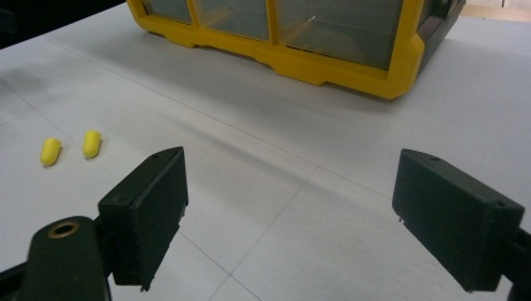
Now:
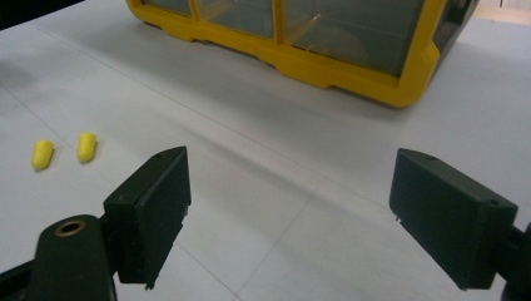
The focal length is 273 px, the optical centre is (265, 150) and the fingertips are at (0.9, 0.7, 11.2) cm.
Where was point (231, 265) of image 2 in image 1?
[225, 247]
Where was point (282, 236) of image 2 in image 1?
[275, 220]
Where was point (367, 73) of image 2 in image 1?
[358, 68]
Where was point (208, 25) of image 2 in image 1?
[208, 31]
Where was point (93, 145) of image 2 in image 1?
[98, 142]
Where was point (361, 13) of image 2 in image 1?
[350, 12]
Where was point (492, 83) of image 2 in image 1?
[482, 75]
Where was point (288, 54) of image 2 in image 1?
[283, 54]
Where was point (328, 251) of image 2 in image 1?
[319, 233]
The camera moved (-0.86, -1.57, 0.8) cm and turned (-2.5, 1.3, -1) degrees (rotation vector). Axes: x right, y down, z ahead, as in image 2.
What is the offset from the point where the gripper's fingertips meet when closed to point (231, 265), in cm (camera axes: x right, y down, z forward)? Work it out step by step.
Match in image 1: (225, 247)
Lens distortion: small
With the camera's turn undone = (225, 247) rotated by (2.5, -1.3, 1) degrees = (218, 233)
Parallax in y = 233 − 265 = -32 px
Pixels from centre = 233 − 150 = 83 px
Depth = (focal length × move down − pixels from centre × move ahead) ÷ parallax = (273 × (-1.57) − 83 × 0.8) ÷ (-32) = (-428.61 − 66.4) ÷ (-32) = -495.01 ÷ (-32) = 15.5 cm
Right of the camera = (x − centre x) × depth ÷ focal length = (231 − 265) × 15.5 ÷ 273 = -1.9 cm
Down from the camera = (y − centre y) × depth ÷ focal length = (265 − 150) × 15.5 ÷ 273 = 6.5 cm
From the fingertips = (right, down, depth) − fingertips = (-1.9, 6.5, 15.5) − (0.9, 0.7, 11.2) = (-2.8, 5.8, 4.3) cm
Would closing now pinch that exact spot? no
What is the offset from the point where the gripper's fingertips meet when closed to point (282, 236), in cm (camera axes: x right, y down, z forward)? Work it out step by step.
Match in image 1: (275, 220)
Lens distortion: small
With the camera's turn undone = (275, 220) rotated by (2.5, -1.3, 1) degrees = (268, 208)
Parallax in y = 208 − 236 = -28 px
Pixels from centre = 208 − 150 = 58 px
Depth = (focal length × move down − pixels from centre × move ahead) ÷ parallax = (273 × (-1.57) − 58 × 0.8) ÷ (-28) = (-428.61 − 46.4) ÷ (-28) = -475.01 ÷ (-28) = 17.0 cm
Right of the camera = (x − centre x) × depth ÷ focal length = (282 − 265) × 17.0 ÷ 273 = 1.1 cm
Down from the camera = (y − centre y) × depth ÷ focal length = (236 − 150) × 17.0 ÷ 273 = 5.4 cm
From the fingertips = (right, down, depth) − fingertips = (1.1, 5.4, 17.0) − (0.9, 0.7, 11.2) = (0.2, 4.7, 5.8) cm
Would closing now pinch that exact spot? no
